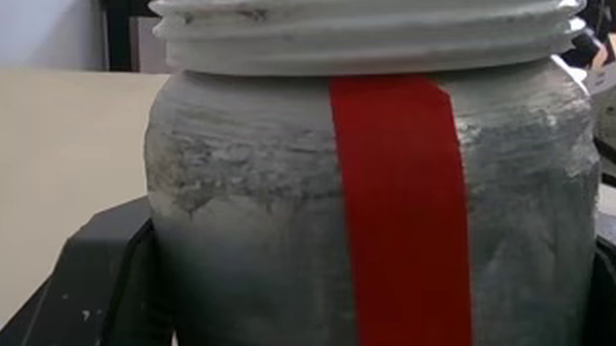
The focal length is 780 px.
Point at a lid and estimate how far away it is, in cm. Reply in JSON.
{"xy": [425, 16], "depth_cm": 6.8}
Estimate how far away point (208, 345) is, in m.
0.08
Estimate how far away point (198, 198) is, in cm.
7.2
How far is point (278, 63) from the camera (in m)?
0.07
